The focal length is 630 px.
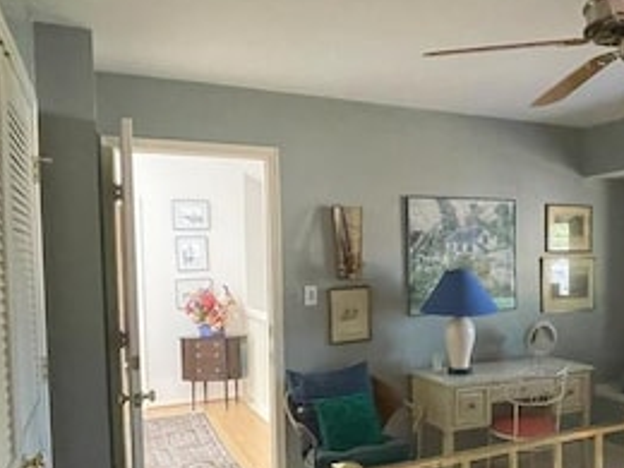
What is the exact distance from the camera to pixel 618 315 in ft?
14.5

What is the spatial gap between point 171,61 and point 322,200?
3.58ft

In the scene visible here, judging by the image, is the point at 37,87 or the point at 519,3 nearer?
the point at 519,3

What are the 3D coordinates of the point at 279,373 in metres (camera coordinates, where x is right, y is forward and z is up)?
(-0.15, 3.67, -0.81)

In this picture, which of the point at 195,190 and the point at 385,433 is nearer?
the point at 385,433

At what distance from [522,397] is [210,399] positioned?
3.83 m

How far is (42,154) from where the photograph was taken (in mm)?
2837

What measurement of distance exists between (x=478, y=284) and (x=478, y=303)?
0.12 metres

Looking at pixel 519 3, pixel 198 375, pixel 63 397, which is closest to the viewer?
pixel 519 3

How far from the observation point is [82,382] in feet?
9.31

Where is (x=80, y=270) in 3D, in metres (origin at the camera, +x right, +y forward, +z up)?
(-0.90, 2.84, -0.17)

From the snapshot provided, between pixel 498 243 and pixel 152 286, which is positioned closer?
pixel 498 243

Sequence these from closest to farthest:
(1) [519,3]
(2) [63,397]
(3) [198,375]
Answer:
(1) [519,3]
(2) [63,397]
(3) [198,375]

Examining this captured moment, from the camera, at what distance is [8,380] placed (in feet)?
5.56

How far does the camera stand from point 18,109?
86.4 inches

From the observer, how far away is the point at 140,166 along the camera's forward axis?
21.2 ft

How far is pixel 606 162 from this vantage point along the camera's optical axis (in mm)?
4130

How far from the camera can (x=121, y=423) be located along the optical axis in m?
2.94

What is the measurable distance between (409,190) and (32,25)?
6.90 feet

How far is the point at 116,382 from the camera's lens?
2.92 metres

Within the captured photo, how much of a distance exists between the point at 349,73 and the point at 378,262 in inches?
45.8

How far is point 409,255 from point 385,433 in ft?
3.60

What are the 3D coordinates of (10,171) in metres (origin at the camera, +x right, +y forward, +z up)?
(-0.78, 1.94, 0.15)
